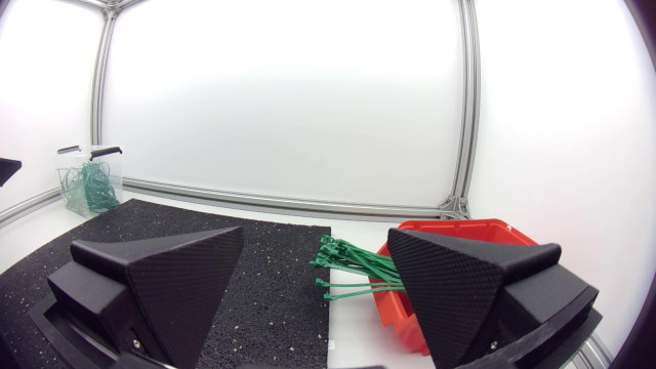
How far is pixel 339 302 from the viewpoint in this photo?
0.29 metres

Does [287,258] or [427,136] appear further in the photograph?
[427,136]

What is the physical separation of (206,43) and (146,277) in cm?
72.5

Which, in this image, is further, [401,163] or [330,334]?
[401,163]

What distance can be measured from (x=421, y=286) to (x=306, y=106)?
565mm

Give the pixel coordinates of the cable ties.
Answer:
(354, 269)

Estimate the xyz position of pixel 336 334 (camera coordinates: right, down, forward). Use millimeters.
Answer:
(23, 200, 237)

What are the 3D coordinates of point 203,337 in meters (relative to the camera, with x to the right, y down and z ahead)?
(-0.047, 0.067, 0.069)

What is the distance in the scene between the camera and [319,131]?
23.94 inches

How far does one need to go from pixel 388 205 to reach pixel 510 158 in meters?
0.35

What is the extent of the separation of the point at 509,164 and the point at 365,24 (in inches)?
20.01

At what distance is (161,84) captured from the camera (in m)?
0.60

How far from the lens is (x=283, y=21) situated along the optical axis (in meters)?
0.54

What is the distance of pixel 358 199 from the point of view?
0.64 metres

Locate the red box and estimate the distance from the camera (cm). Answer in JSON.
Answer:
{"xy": [396, 314], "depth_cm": 19.9}

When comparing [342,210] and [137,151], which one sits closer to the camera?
[342,210]

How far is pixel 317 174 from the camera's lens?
24.88 inches

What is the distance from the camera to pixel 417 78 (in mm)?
558

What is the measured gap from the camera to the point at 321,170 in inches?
24.77
